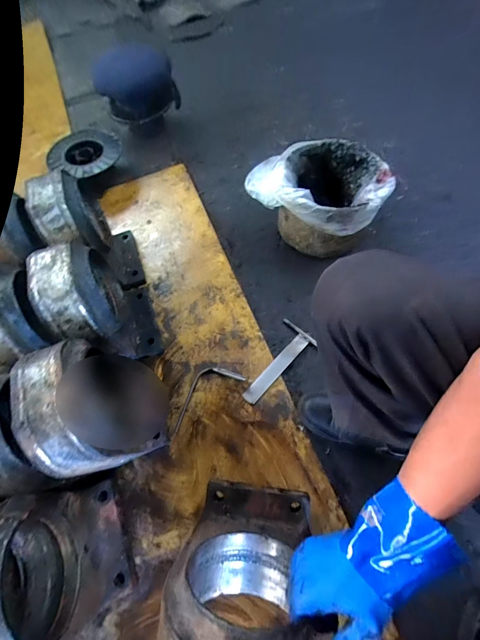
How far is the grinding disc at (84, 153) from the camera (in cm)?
105.4
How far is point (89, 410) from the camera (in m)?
0.503
